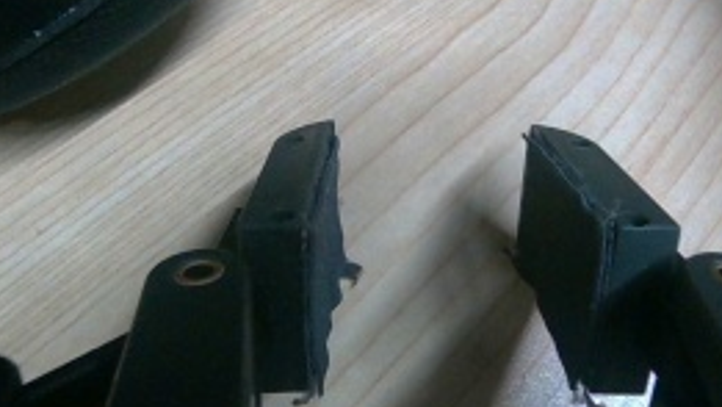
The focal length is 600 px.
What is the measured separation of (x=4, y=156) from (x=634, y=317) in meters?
0.114

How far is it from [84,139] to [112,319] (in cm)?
3.8

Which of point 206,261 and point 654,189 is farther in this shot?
point 654,189

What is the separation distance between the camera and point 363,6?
13.6cm

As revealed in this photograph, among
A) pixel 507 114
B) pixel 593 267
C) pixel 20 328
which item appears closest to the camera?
pixel 593 267

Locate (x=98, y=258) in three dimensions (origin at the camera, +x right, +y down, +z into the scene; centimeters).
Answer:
(-4.7, 1.0, 10.9)

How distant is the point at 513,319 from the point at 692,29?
85 millimetres

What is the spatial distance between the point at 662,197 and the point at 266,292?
8.4 cm

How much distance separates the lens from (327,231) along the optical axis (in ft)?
0.269

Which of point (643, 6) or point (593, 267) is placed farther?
point (643, 6)

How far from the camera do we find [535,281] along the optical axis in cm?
10.5

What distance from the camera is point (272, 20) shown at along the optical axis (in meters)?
0.133

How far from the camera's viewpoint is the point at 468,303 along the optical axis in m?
0.107

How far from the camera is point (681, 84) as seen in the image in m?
0.129

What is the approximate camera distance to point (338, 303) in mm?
106

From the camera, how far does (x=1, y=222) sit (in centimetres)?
11.1

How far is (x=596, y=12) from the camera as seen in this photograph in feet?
0.449

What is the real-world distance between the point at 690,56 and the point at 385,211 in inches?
3.16

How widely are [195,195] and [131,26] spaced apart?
3.3cm

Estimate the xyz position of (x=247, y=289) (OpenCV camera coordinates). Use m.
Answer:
(-0.013, 0.009, 0.068)

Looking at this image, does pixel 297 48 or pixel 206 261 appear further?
pixel 297 48

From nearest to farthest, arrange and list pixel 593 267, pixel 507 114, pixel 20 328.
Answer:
pixel 593 267 → pixel 20 328 → pixel 507 114

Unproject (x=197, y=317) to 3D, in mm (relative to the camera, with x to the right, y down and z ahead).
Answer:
(-17, 12, 64)
